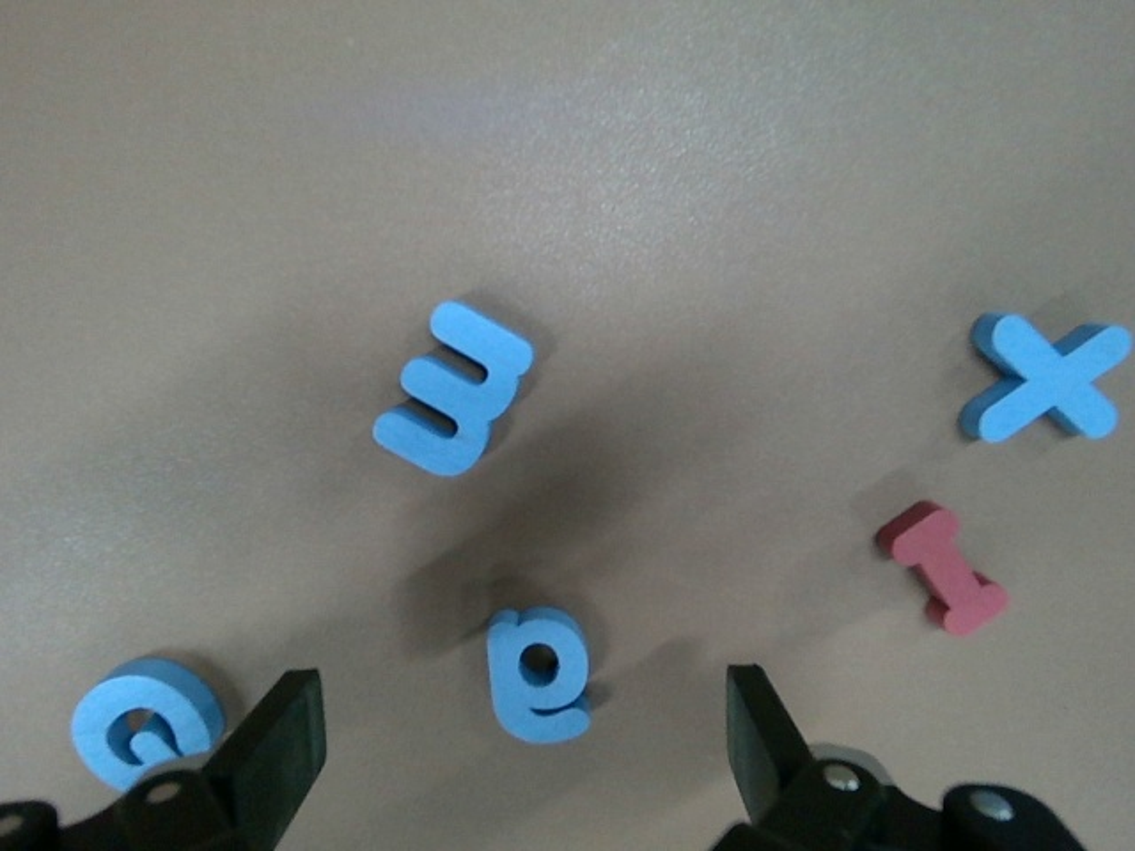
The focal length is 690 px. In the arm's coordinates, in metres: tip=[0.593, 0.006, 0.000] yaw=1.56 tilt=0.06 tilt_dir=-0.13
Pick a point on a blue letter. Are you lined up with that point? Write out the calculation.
Blue letter: pixel (538, 672)
Spot straight below the gripper: (526, 675)
Gap right in the image ≈ 0.002 m
Gap up in the image ≈ -0.003 m
Image right, in the arm's axes = (cos(yaw), sin(yaw)) = (cos(1.56), sin(1.56)) = (0.011, 1.000)
Image up, in the arm's axes = (-sin(yaw), cos(yaw)) = (-1.000, 0.011)
Move = gap right × image right + gap up × image up = 0.002 × (0.011, 1.000) + (-0.003) × (-1.000, 0.011) = (0.003, 0.002) m
Target = tip + move = (0.593, 0.006) + (0.003, 0.002) = (0.596, 0.008) m
Distance to move = √(0.003² + 0.002²) = 0.004 m
Lined up (within 0.02 m)? 0.004 < 0.02, so yes
